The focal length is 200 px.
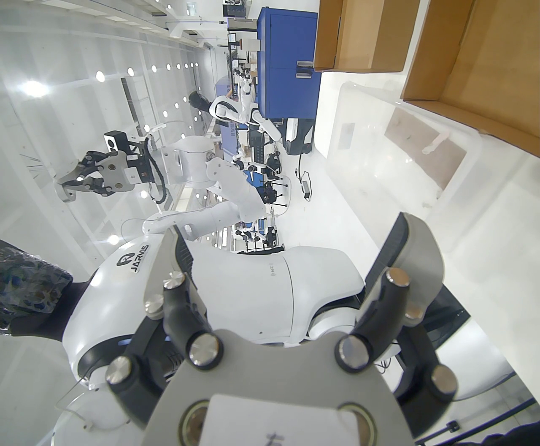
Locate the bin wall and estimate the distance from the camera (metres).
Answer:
(379, 110), 0.425 metres

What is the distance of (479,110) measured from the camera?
24.0cm

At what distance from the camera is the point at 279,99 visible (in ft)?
4.23

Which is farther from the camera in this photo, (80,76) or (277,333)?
(80,76)

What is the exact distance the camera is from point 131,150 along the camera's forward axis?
1.342 feet

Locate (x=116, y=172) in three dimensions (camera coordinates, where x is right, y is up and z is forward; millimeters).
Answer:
(-306, 78, 356)

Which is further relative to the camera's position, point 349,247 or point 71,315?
point 349,247

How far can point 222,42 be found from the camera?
643.6 cm

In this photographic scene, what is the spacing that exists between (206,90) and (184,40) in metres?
1.61

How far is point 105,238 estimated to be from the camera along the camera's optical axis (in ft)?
13.41

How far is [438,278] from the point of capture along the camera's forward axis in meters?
0.08

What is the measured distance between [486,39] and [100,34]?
6509 millimetres

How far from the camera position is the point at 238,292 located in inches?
17.22

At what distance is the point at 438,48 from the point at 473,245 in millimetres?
266

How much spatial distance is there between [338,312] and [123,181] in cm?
54.5

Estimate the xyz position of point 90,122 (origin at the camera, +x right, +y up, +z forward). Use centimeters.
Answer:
(-384.1, 184.6, 372.7)

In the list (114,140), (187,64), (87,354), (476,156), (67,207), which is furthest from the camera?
(187,64)

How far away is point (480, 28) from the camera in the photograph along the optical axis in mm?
220
